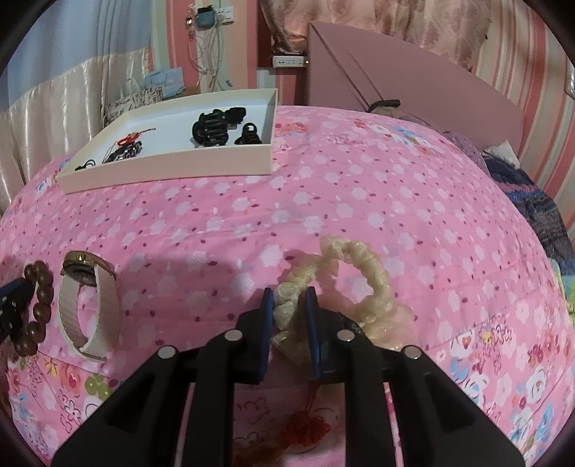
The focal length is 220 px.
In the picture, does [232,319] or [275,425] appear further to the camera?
[232,319]

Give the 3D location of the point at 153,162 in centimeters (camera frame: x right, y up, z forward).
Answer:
(-13.9, 7.7, 19.1)

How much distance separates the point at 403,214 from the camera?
0.18 meters

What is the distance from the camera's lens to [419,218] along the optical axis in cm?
17.5

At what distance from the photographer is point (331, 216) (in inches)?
6.88

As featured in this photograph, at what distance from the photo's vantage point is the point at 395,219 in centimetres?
17.3

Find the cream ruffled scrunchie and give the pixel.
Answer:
(359, 266)

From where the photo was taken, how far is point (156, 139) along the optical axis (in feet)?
0.92

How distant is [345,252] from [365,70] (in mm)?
1090

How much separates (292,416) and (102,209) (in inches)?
10.13

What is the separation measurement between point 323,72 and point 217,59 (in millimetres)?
514

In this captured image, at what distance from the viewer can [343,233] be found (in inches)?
6.44

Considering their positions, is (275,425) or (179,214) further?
(179,214)

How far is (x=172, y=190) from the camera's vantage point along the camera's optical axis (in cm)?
19.9

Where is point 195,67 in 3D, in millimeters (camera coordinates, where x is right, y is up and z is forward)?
(-455, 830, 787)

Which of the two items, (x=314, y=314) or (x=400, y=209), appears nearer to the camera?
(x=314, y=314)

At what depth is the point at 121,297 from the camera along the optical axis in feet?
0.39

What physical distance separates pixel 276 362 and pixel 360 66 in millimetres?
1148
